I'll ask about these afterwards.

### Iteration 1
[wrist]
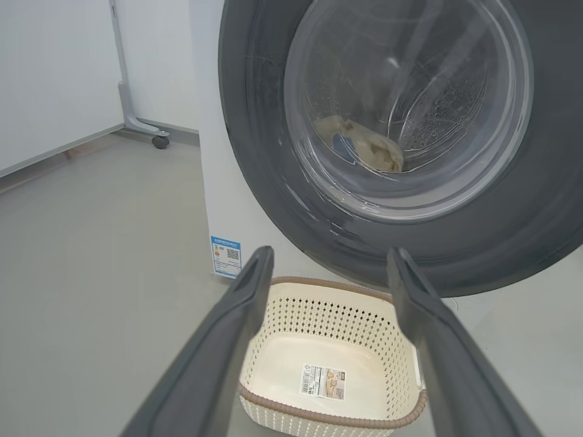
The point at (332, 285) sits 56.0 cm from the camera.

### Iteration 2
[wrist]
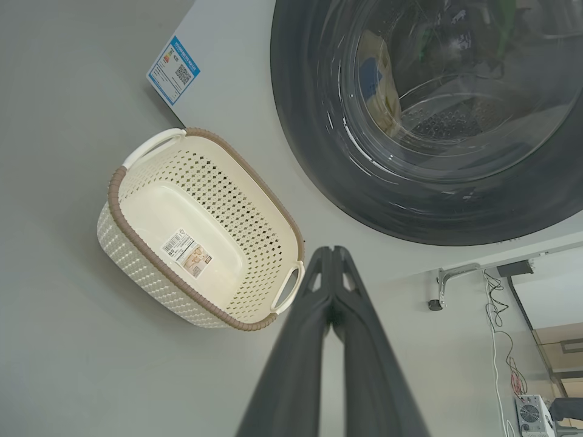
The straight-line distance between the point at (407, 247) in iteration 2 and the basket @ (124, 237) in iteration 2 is 43.8 cm.
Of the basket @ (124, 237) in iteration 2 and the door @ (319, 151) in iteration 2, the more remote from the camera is the door.
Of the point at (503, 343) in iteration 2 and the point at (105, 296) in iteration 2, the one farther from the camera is the point at (503, 343) in iteration 2.
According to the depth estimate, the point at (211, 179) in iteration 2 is 55.3 cm from the camera.
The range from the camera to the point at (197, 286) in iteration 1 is 72.4 cm.
